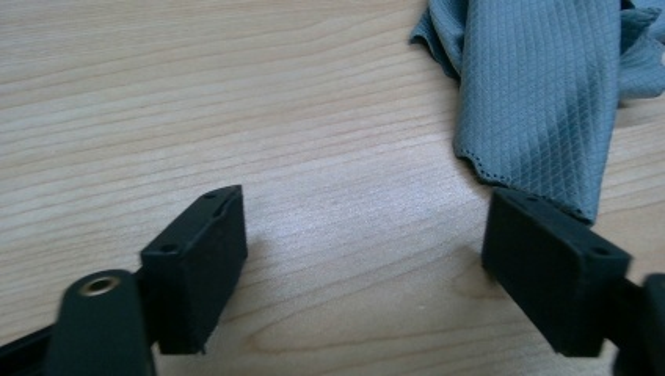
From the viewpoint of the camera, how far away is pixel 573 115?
0.107 metres

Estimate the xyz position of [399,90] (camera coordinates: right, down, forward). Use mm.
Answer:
(27, -40, 138)

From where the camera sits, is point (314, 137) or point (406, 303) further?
point (314, 137)

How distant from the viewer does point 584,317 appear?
0.203ft

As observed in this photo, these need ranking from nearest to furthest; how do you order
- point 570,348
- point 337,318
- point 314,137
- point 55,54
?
point 570,348
point 337,318
point 314,137
point 55,54

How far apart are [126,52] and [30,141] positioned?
0.053m

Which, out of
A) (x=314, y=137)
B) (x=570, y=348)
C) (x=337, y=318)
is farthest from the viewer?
(x=314, y=137)

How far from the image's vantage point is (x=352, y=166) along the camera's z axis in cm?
12.0

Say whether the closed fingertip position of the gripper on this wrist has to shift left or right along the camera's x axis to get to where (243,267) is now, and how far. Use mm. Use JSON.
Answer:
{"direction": "left", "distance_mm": 36}

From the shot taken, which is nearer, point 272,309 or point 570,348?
point 570,348

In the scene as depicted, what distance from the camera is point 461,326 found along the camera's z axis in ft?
0.310

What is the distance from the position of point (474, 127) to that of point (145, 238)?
11.4cm

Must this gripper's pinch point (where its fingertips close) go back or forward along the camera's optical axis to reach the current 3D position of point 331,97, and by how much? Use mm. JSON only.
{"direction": "forward", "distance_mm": 22}

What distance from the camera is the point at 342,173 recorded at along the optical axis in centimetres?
11.9

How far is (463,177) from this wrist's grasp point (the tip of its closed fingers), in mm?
38

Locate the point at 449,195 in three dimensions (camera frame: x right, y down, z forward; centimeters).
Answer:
(3.9, 0.2, 11.5)

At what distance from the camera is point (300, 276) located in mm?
101

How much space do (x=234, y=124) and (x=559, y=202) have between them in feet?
0.363

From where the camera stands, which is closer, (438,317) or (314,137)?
(438,317)

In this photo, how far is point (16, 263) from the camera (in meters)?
0.102

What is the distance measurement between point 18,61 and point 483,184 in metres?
0.196

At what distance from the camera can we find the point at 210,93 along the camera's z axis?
13.7 cm

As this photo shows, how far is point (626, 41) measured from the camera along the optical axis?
12.3 centimetres

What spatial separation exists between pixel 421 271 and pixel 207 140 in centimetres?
8.7

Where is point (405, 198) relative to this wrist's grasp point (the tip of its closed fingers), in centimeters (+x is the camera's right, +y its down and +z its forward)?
(1.5, -0.4, 0.0)

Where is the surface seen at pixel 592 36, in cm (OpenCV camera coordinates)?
(8.7, -5.1, 11.3)

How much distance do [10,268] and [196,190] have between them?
0.058 metres
